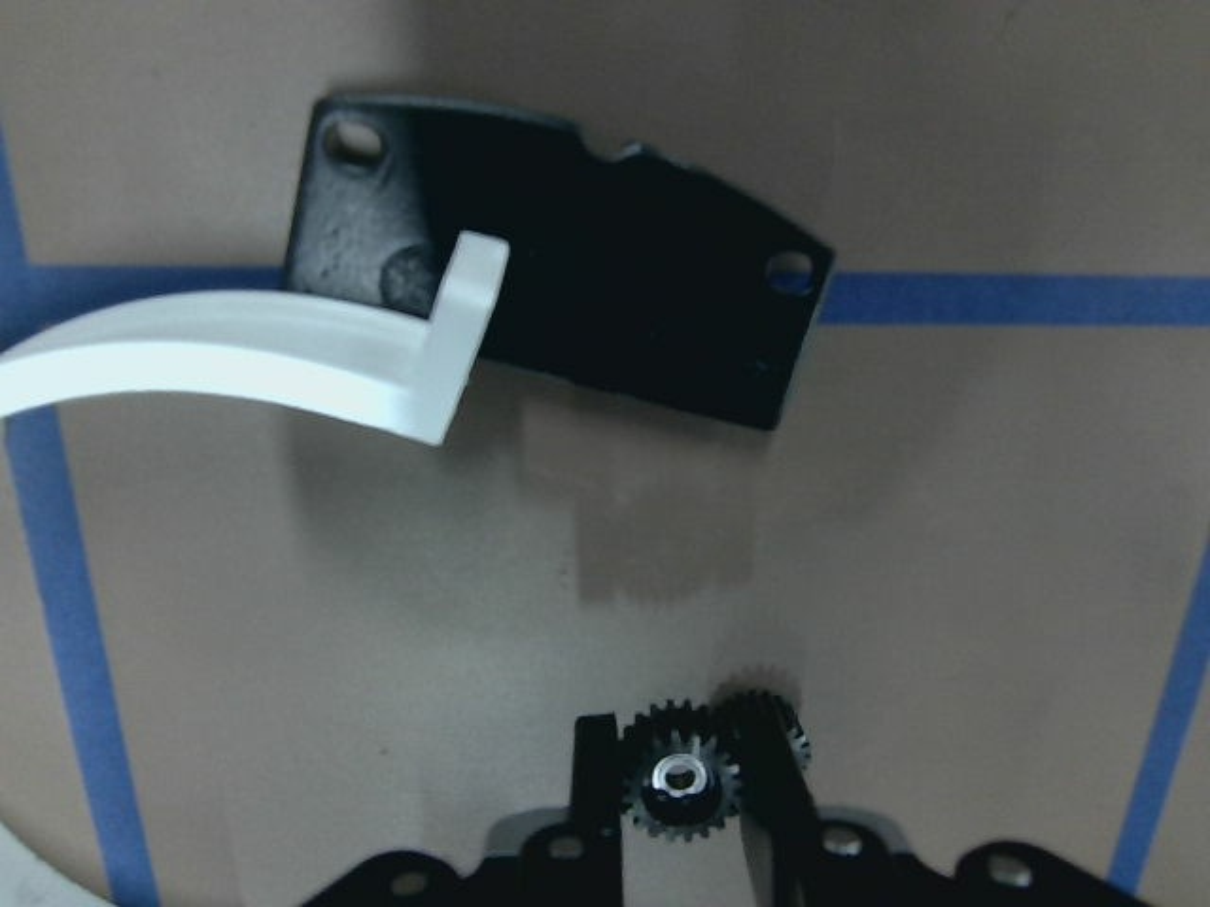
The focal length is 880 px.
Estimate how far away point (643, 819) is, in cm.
16.0
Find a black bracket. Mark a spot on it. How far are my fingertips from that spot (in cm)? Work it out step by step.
Where the fingertips would meet: pixel (678, 771), depth ≈ 16.0 cm
Black bracket: pixel (656, 284), depth ≈ 15.0 cm
Forward = object depth − fingertip depth = 15.0 − 16.0 = -1.0 cm
Right of the fingertips ≈ -0.4 cm
Down from the fingertips ≈ -8.7 cm
Total distance = √(forward² + right² + down²) = √((-1.0)² + (-0.4)² + (-8.7)²) = 8.8 cm
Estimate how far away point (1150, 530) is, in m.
0.192
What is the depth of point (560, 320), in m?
0.150
